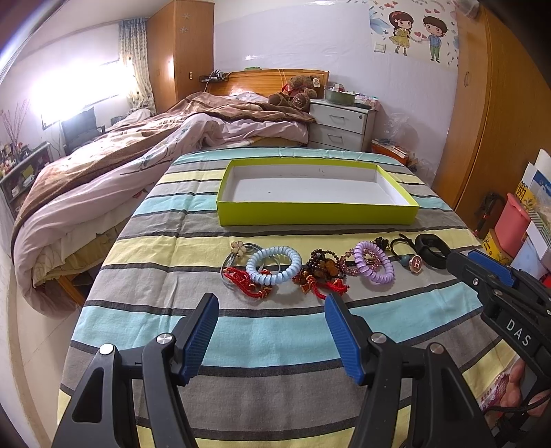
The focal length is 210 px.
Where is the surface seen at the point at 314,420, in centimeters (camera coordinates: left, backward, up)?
(-2.8, -10.4, -12.2)

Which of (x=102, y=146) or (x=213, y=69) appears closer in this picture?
(x=102, y=146)

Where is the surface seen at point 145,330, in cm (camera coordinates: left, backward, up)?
(11.1, -14.7, -7.7)

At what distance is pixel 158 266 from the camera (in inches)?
7.94

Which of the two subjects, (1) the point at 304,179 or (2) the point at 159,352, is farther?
(1) the point at 304,179

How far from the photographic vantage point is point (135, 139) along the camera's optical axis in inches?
37.07

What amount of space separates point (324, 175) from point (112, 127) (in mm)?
2739

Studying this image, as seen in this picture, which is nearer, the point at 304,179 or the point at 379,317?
the point at 379,317

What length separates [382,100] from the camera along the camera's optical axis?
124.4 centimetres

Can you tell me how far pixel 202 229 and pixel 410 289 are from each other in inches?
9.88

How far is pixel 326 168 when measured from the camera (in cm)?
36.5

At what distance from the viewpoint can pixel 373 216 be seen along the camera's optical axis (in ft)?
0.846

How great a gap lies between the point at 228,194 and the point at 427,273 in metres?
0.292

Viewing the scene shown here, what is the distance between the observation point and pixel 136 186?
22.14 inches

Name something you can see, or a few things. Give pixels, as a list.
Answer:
- red knotted cord bracelet (243,279)
- pale blue spiral hair tie (274,265)
- lilac spiral hair tie (374,262)
- black silicone wristband (432,249)

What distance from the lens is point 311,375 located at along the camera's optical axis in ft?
0.430

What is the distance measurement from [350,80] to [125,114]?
2656mm

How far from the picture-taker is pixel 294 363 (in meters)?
0.139
